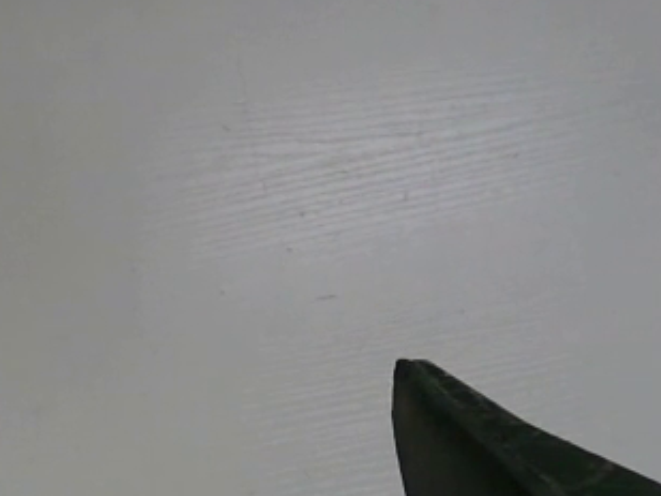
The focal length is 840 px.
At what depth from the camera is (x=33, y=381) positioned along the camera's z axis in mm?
381

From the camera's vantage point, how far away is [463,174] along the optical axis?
45.2cm

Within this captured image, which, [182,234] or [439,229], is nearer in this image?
[182,234]

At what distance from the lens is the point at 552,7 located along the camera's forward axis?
479mm

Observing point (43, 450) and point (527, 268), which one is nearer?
point (43, 450)

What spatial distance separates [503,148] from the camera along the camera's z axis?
460mm

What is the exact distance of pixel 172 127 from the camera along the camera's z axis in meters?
0.415

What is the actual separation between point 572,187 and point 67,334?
27.4cm

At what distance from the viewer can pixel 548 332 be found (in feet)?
1.482

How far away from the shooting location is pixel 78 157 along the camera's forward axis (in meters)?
0.401

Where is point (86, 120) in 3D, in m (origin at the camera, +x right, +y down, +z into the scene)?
(-0.121, -0.063, 0.405)

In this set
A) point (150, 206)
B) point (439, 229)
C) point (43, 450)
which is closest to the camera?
point (43, 450)

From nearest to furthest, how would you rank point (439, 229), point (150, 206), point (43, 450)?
point (43, 450) < point (150, 206) < point (439, 229)

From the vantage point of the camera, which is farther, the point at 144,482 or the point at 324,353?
the point at 324,353

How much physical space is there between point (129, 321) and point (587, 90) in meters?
0.275

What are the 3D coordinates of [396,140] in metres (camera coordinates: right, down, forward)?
(0.033, -0.055, 0.445)

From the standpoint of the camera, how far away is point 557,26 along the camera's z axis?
18.80 inches

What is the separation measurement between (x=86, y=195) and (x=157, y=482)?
0.143m

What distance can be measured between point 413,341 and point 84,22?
23.1 cm

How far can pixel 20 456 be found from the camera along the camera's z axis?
14.76 inches

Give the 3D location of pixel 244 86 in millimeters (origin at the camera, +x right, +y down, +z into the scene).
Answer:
(-44, -82, 428)

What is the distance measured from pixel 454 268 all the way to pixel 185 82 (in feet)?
0.548

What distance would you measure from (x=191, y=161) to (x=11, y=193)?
89 millimetres
